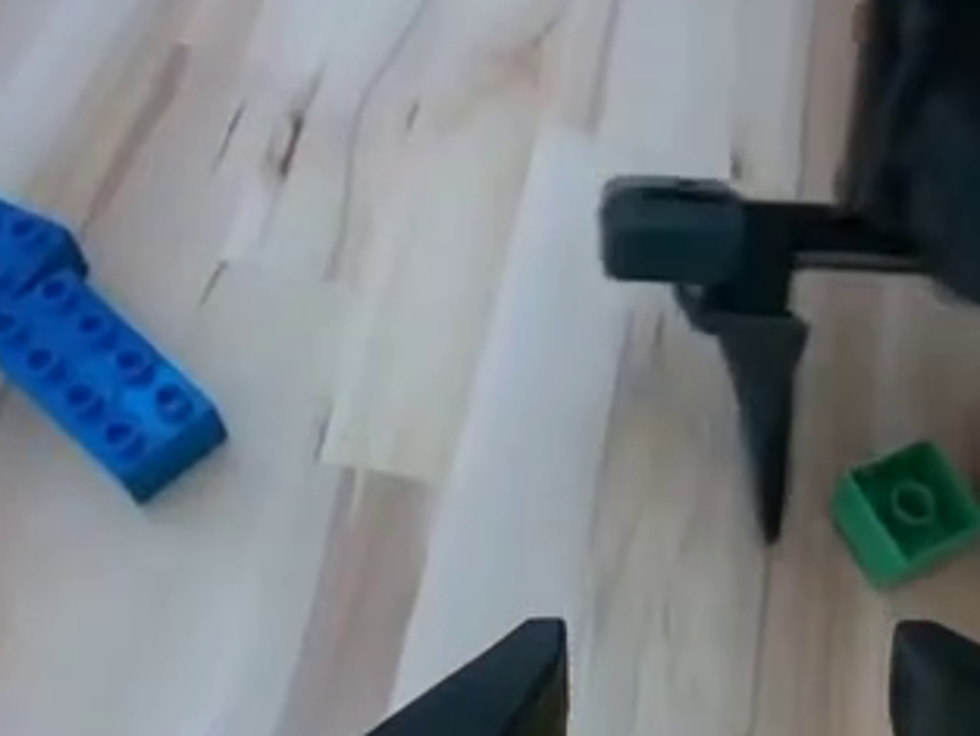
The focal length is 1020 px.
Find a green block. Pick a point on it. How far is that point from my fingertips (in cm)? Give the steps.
Where the fingertips would meet: at (732, 659), depth: about 11.0 cm
Green block: at (903, 502), depth: about 30.3 cm
Forward = object depth - fingertip depth = 30.3 - 11.0 = 19.3 cm
Right of the fingertips: about 6.9 cm
Down from the fingertips: about -1.3 cm
Straight-line distance = sqrt(forward^2 + right^2 + down^2) = sqrt(19.3^2 + 6.9^2 + (-1.3)^2) = 20.5 cm
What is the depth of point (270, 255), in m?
0.323
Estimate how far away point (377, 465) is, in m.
0.298
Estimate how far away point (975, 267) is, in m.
0.214
